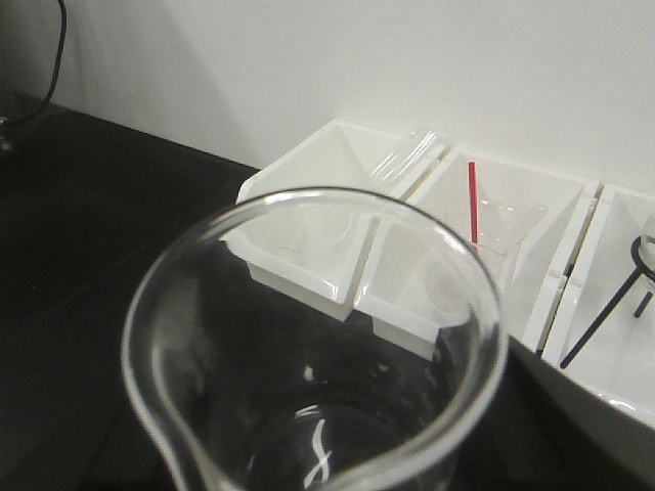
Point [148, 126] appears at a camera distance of 35.2 in.
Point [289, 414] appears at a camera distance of 4.8 in.
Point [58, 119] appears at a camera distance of 37.5 in.
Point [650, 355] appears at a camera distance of 19.2 in.
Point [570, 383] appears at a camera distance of 3.5 in.
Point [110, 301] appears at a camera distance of 22.3 in.
